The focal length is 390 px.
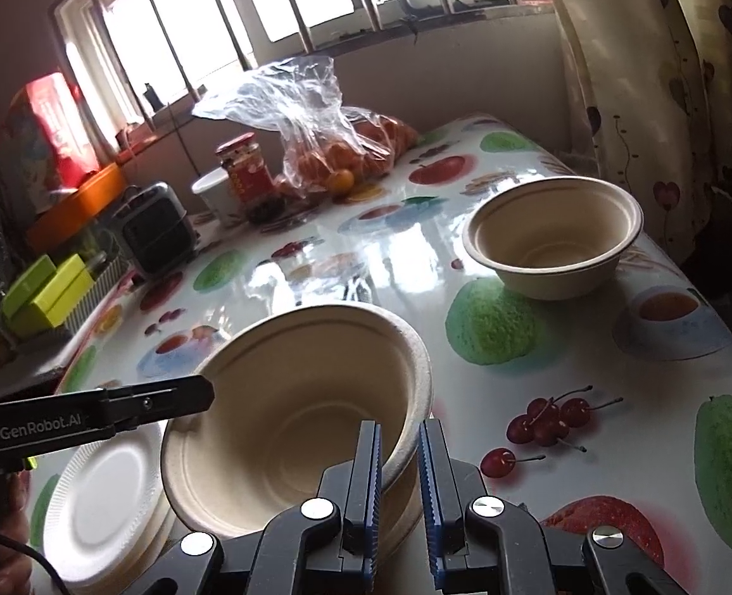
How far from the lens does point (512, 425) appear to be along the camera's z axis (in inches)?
7.68

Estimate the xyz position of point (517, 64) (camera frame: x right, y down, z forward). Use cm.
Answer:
(28.3, -46.6, 62.4)

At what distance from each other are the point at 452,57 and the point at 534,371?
2.167 ft

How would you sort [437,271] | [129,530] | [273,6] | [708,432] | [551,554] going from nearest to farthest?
[551,554] < [708,432] < [129,530] < [437,271] < [273,6]

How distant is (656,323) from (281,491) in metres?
0.244

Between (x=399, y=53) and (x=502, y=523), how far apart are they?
77.0cm

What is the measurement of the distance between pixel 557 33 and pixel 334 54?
1.448 ft

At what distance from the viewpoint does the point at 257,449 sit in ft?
0.610

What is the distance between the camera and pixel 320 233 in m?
0.471

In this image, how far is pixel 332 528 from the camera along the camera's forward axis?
0.234 ft

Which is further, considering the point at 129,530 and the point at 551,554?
the point at 129,530

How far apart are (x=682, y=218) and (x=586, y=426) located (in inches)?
17.04

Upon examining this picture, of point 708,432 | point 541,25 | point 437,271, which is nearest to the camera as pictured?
point 708,432

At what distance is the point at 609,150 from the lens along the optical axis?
0.445 meters

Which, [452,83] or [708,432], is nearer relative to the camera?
[708,432]

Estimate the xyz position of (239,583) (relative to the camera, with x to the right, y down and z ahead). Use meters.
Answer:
(-0.026, 0.055, 0.058)

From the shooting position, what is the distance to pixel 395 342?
0.168 meters

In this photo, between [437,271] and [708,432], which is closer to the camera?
[708,432]

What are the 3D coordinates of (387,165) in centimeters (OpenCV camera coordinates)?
(3.0, -19.5, 55.2)

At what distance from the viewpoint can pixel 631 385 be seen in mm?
178

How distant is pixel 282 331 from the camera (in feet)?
0.663

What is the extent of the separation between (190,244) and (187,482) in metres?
0.520

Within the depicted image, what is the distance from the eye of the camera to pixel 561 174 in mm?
380
